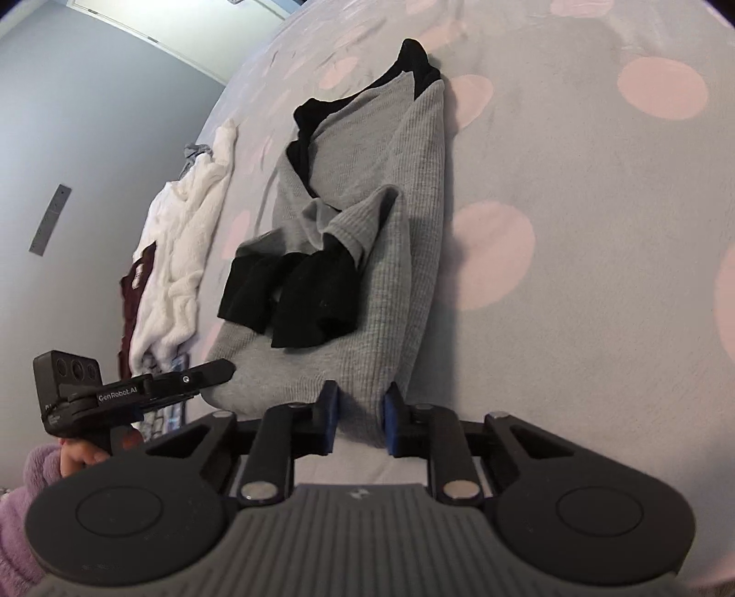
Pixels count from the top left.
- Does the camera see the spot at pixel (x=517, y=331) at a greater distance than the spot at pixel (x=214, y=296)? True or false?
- false
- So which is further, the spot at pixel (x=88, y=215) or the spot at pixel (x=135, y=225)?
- The spot at pixel (x=135, y=225) lies farther out.
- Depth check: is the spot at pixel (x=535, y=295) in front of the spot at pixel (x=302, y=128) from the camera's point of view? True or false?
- true
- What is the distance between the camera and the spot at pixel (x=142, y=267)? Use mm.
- That's 553mm.
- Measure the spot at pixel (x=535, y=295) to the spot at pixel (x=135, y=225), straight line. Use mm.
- Somewhere around 2036mm.
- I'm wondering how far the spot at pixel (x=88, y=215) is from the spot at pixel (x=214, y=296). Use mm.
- 1650mm or so.
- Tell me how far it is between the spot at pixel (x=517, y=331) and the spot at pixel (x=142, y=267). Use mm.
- Roughly 634mm.
